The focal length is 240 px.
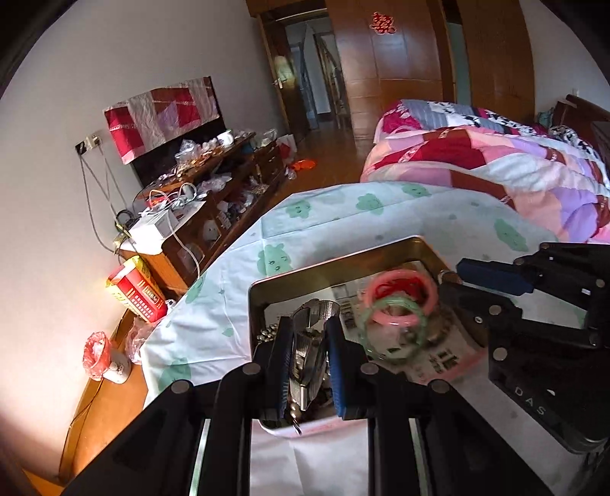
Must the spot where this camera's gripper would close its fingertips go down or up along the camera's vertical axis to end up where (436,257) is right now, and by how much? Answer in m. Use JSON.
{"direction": "up", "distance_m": 0.041}

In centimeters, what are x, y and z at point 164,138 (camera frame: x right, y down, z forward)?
(-85.5, -74.6, 107.3)

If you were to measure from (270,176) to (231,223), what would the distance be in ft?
2.065

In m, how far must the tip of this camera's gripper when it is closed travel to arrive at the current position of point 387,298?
0.109

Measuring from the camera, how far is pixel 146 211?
3.320 feet

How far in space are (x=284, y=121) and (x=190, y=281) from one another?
2.616 meters

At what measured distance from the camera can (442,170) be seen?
19.20 inches

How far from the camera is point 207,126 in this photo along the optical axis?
1408 millimetres

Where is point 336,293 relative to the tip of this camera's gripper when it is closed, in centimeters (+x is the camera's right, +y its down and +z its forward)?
(3.4, 0.0, 13.5)

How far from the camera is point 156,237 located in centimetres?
86.9

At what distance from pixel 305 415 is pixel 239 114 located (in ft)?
7.912

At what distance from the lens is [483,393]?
5.61 inches

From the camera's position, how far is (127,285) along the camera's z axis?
93.0cm

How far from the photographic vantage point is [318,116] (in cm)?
423.3

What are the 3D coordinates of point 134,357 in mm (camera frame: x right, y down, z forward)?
(-865, 470, 865)

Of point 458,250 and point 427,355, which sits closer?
point 427,355

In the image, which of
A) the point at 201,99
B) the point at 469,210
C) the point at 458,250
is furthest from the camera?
the point at 201,99

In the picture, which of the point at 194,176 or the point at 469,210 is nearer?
the point at 469,210

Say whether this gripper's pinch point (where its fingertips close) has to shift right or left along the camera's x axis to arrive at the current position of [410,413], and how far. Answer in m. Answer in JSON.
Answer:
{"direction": "right", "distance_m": 0.035}

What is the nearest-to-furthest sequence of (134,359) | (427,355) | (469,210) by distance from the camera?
1. (427,355)
2. (469,210)
3. (134,359)

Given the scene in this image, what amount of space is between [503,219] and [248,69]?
2.790 m

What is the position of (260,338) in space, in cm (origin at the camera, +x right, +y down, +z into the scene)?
(-4.0, 6.5, 19.4)

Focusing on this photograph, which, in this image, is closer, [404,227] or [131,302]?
[404,227]

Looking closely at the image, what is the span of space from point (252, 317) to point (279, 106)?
3194 mm

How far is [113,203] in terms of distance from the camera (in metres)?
0.954

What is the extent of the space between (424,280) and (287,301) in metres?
0.157

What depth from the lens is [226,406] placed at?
0.057m
